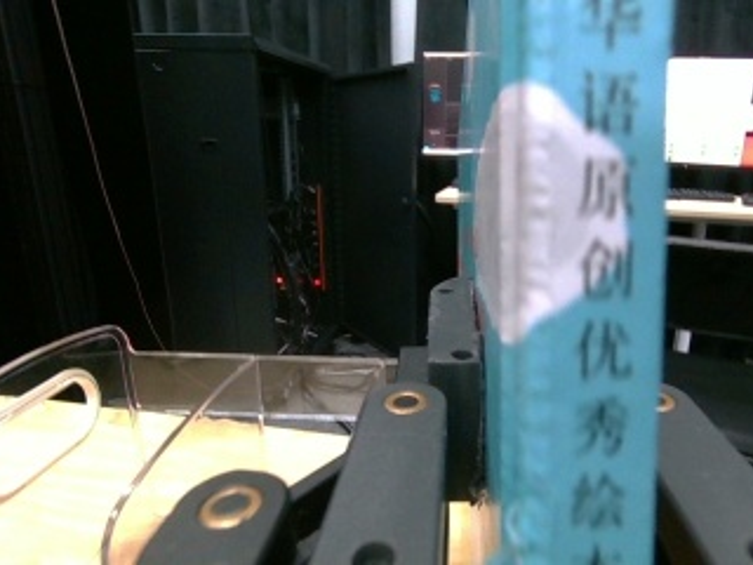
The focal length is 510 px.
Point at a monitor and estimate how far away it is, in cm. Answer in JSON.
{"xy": [732, 92], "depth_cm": 170.2}
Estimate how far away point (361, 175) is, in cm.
187.3
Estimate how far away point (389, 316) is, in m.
1.897
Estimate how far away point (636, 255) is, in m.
0.044
